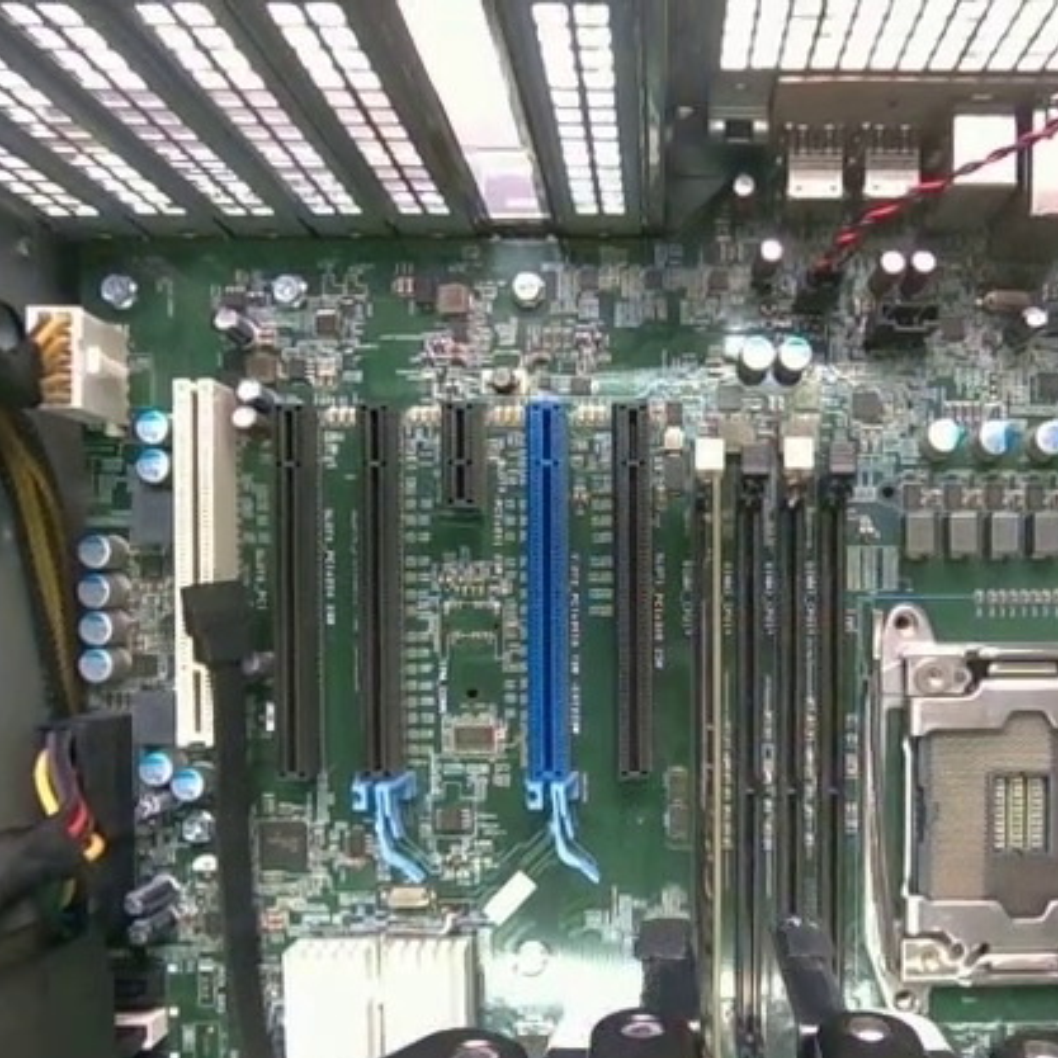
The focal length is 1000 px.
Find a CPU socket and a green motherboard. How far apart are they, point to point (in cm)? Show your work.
CPU socket: at (1016, 810), depth ≈ 24.8 cm
Green motherboard: at (587, 569), depth ≈ 24.8 cm
Offset in the image plane ≈ 12.2 cm
Depth offset = 24.8 - 24.8 = 0.0 cm
Distance = √(offset in the image plane² + depth offset²) = √(12.2² + 0.0²) = 12.2 cm
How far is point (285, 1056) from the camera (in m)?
0.248
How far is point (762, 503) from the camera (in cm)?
24.3
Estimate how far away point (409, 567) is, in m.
0.247
